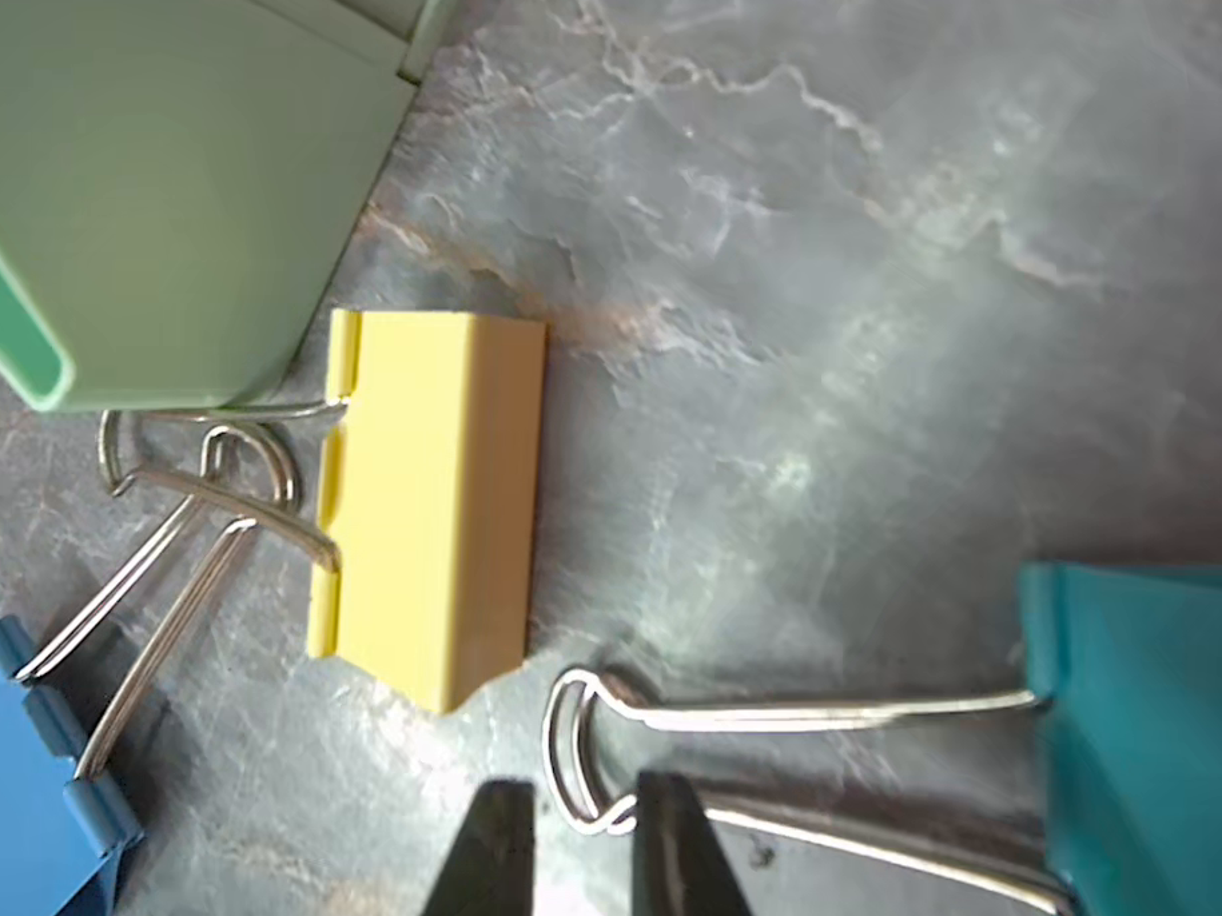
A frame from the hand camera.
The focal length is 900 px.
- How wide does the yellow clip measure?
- 3.4 cm
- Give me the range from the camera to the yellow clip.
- 13.3 cm
